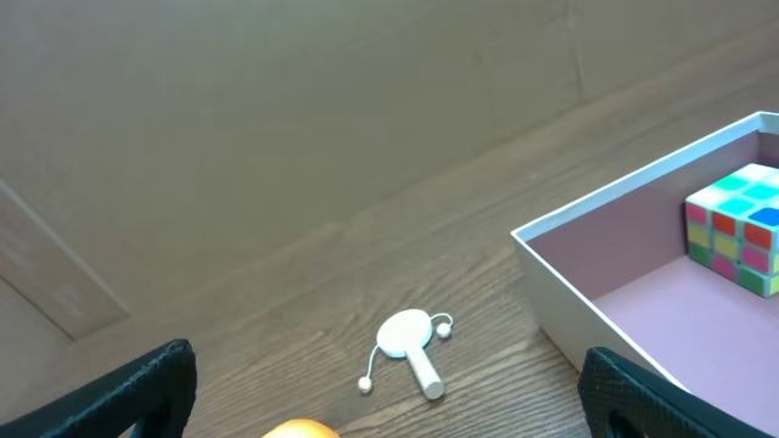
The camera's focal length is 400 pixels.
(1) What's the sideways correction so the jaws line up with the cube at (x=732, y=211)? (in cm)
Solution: Close to 21.5 cm right.
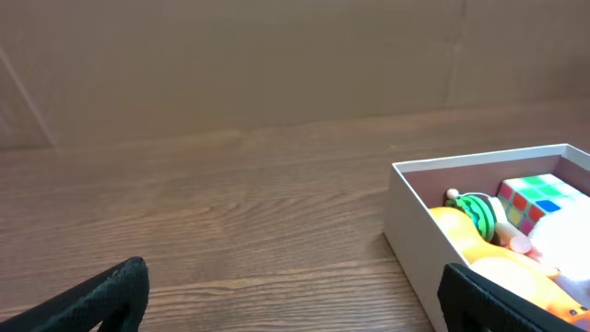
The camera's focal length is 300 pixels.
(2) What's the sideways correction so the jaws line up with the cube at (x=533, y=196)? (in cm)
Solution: Close to 23.6 cm right.
